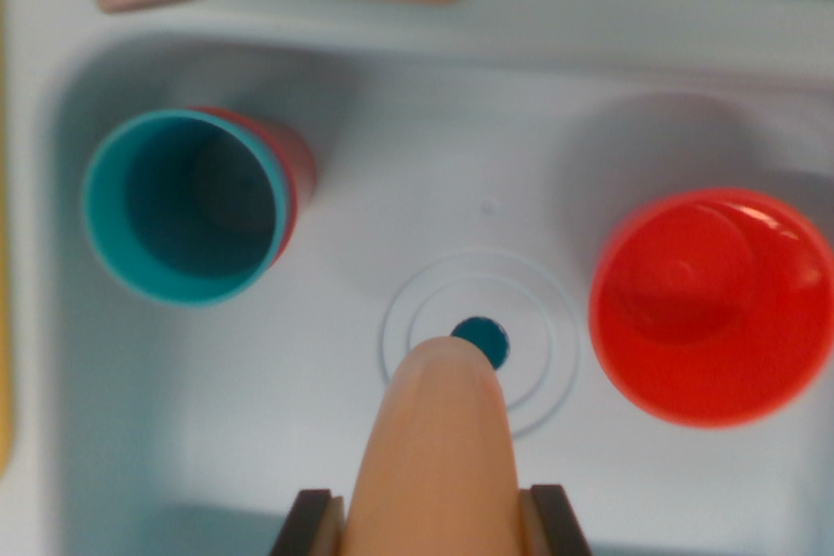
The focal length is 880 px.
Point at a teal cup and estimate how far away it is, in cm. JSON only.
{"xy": [189, 207], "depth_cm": 23.2}
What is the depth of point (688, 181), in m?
0.247
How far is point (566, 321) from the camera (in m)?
0.257
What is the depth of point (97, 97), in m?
0.198
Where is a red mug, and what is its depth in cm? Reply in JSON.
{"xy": [717, 303], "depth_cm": 24.7}
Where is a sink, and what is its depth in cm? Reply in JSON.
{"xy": [440, 153], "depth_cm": 24.7}
